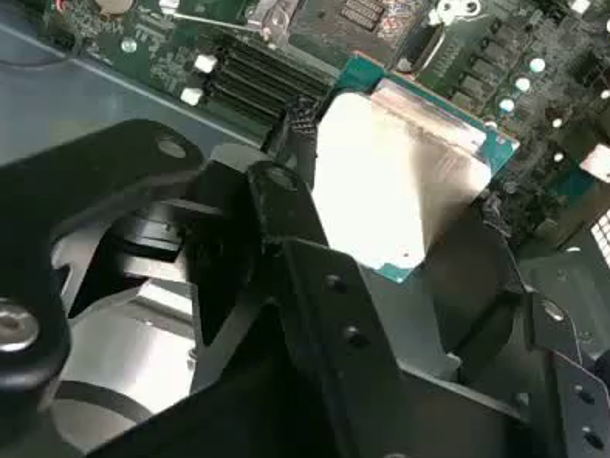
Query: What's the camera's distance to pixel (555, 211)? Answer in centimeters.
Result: 35.5 centimeters
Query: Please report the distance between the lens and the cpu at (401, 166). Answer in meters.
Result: 0.144 meters
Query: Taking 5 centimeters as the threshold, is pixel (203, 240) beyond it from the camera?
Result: Yes
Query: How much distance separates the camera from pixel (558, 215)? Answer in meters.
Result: 0.353 meters
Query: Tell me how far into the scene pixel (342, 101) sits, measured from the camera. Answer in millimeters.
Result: 142 millimeters
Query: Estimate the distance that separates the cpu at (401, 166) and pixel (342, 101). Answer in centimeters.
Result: 2.1 centimeters
